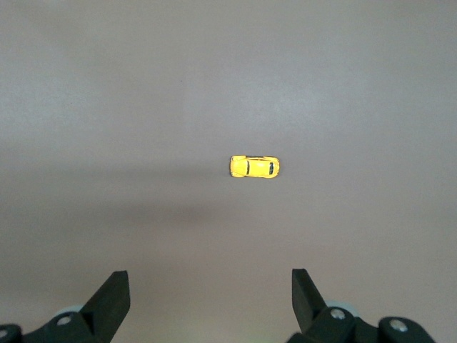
Query: What's the end-to-end length of the yellow beetle car seen at column 243, row 166? No need to be exact. Spell it out.
Result: One hundred six millimetres
